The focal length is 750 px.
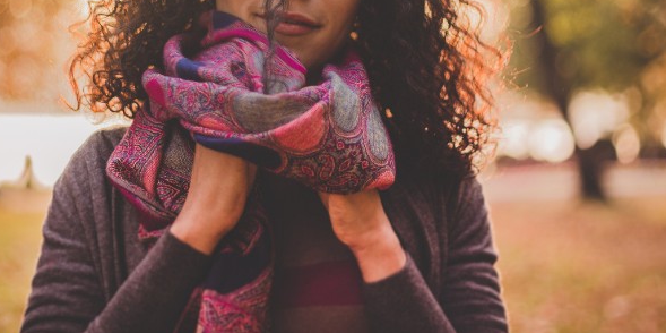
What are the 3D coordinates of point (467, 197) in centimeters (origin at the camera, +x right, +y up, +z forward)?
(35, -8, 201)

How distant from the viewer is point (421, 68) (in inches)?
78.3

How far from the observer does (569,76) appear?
22.7m

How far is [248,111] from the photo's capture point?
153 cm

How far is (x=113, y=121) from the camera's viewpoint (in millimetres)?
2111

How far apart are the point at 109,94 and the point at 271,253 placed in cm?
65

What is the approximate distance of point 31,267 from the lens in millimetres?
10753

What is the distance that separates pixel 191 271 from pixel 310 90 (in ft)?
1.48

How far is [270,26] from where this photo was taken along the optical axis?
1.65 meters

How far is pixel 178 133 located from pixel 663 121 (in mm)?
30637

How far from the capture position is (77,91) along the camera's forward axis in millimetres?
2062

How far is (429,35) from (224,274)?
0.86 meters

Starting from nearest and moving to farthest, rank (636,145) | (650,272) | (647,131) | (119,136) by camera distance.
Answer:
(119,136)
(650,272)
(647,131)
(636,145)

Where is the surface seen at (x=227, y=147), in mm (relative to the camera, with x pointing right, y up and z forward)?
(-214, 38, 1527)

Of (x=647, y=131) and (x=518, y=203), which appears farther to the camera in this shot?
(x=647, y=131)

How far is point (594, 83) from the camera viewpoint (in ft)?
75.3

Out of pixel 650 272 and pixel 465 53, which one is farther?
pixel 650 272

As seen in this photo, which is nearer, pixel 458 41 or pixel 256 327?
pixel 256 327

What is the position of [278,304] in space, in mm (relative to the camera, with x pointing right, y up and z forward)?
(-127, -321, 1763)

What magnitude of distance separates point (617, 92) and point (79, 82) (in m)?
23.8

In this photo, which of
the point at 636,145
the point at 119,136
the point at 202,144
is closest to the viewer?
the point at 202,144

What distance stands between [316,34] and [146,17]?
1.58 ft

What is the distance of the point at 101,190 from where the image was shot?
1.75 m
